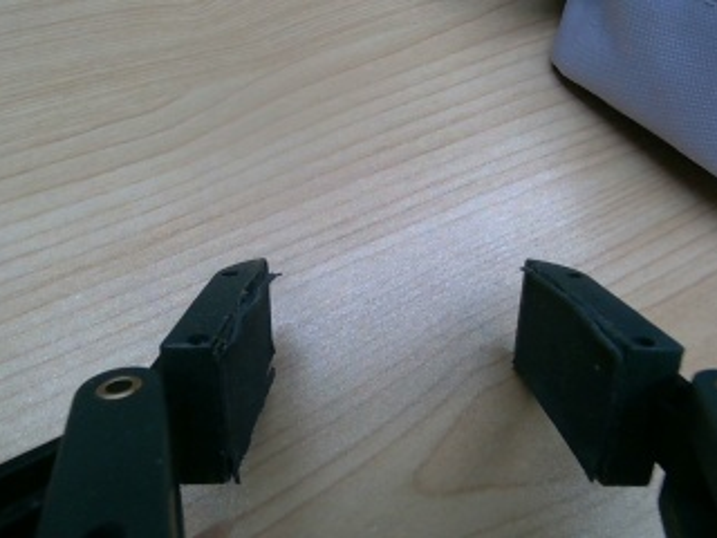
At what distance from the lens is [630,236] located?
0.417ft

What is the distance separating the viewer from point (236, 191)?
0.132 metres

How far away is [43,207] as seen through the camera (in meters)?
0.128

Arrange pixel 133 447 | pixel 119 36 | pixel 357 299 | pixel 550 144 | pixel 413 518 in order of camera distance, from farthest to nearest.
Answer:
pixel 119 36
pixel 550 144
pixel 357 299
pixel 413 518
pixel 133 447

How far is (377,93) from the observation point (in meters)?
0.153

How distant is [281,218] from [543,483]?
3.37 inches

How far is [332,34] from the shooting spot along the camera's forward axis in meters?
0.168

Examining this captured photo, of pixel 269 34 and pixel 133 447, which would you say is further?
pixel 269 34

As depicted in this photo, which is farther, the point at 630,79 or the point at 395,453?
the point at 630,79

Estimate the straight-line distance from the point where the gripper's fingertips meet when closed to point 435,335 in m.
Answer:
0.017

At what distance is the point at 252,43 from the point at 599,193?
0.396 feet

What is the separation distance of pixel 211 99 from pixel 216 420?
0.372 feet

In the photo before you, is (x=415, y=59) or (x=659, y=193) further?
(x=415, y=59)

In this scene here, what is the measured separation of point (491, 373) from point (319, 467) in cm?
4.2

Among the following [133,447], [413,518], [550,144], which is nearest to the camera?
[133,447]

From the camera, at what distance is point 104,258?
121 mm

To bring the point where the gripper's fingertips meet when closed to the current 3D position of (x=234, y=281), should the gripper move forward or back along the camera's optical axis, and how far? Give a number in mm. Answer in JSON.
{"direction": "back", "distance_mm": 26}

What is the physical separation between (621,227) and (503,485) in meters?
0.074

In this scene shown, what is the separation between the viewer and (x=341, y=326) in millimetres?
113

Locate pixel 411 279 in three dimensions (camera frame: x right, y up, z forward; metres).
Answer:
(0.013, -0.002, 0.119)

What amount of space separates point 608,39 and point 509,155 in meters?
0.042

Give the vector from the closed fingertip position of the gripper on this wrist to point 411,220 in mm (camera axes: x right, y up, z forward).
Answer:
(6, 15, 17)

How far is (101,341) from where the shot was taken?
4.31 inches

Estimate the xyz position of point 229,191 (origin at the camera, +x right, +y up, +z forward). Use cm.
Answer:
(-3.5, 2.1, 13.2)

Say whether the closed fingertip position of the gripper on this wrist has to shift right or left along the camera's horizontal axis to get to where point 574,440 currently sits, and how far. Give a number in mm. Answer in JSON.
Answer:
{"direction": "right", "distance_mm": 26}

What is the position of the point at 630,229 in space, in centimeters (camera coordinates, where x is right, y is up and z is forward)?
(7.1, 1.0, 12.8)

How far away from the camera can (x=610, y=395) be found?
6.7 centimetres
